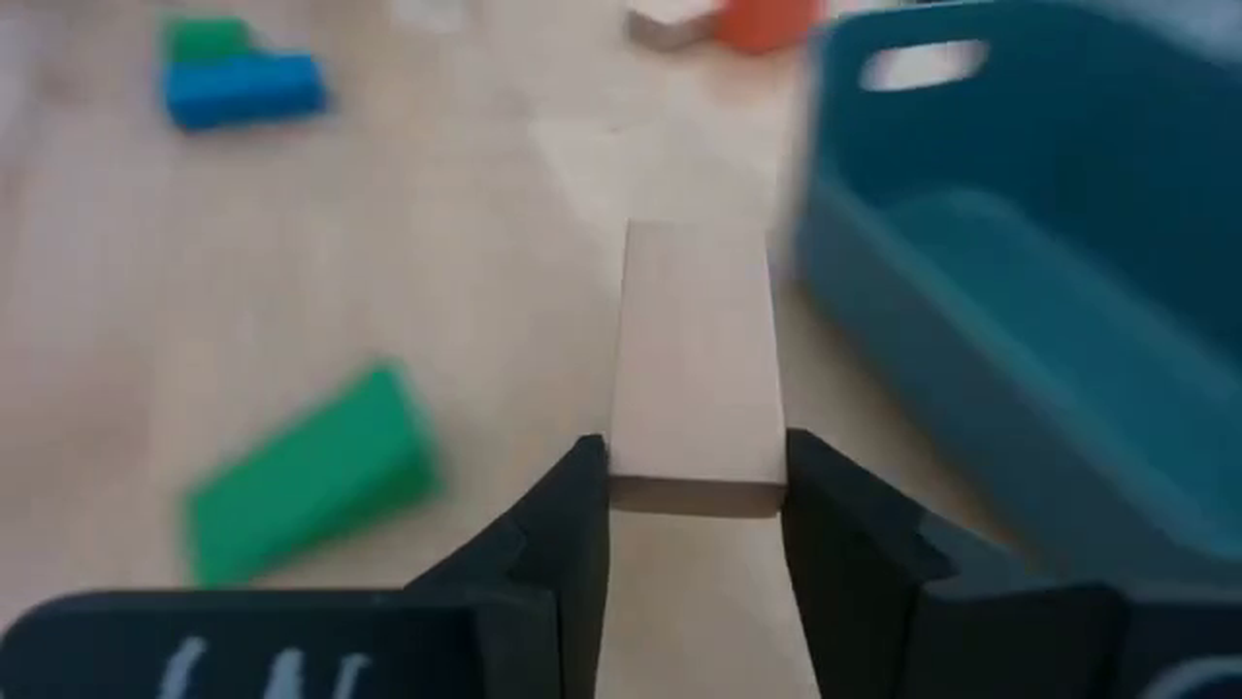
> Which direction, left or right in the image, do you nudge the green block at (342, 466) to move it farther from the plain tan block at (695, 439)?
Left.
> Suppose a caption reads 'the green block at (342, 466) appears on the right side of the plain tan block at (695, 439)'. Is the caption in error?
Yes.
